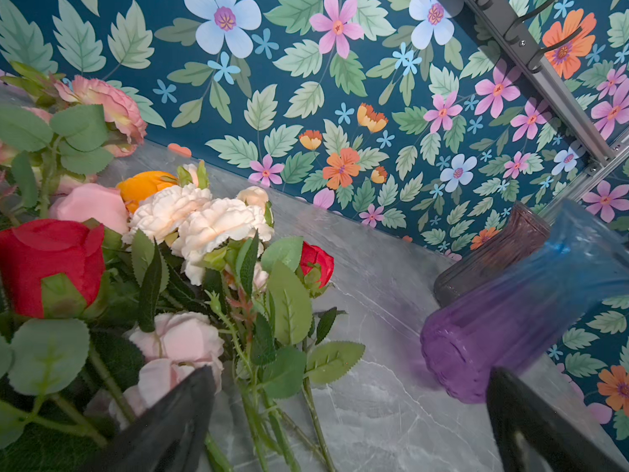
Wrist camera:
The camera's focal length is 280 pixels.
<question>Scanning the image column by column from right to left, which do you reach first, the red rose @ 49,247 or the vase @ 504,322?</question>
<answer>the vase</answer>
<question>Which of the gripper's sides, left or right, faces the vase from the wrist camera's view?</question>
<answer>right</answer>
<question>For a viewer looking at a mirror reflection of this photo, which item sits on the right-hand side, the pink flower @ 334,25 or the red rose @ 49,247?</question>
<answer>the red rose</answer>
<question>Using a heat-style depth colormap where near is light and far is dark, would the pink flower @ 334,25 or the red rose @ 49,247 be the lighter patch? Answer the red rose @ 49,247 or the pink flower @ 334,25.</question>
<answer>the red rose</answer>
<question>If you swept your eyes up from the bottom edge of the picture, which of the red rose @ 49,247 or the vase would you come to first?</question>
<answer>the vase</answer>
